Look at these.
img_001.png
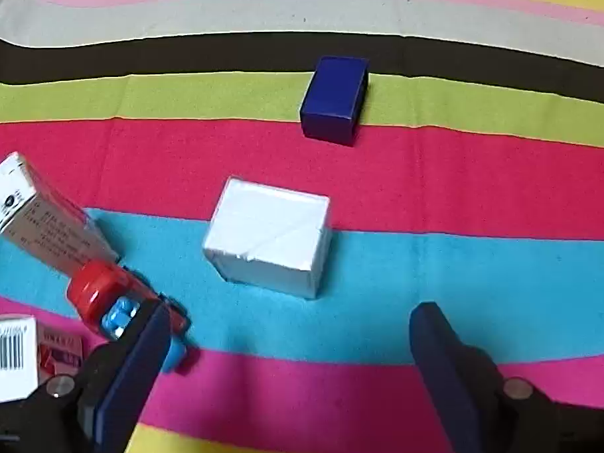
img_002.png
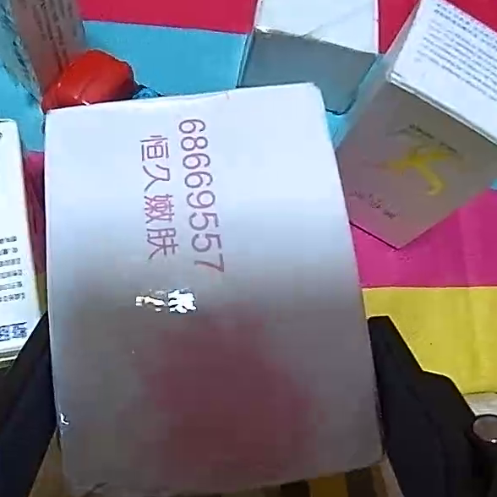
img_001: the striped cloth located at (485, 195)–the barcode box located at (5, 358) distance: 0.25 m
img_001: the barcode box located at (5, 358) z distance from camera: 0.14 m
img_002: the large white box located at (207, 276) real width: 0.06 m
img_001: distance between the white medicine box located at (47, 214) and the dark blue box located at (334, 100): 0.15 m
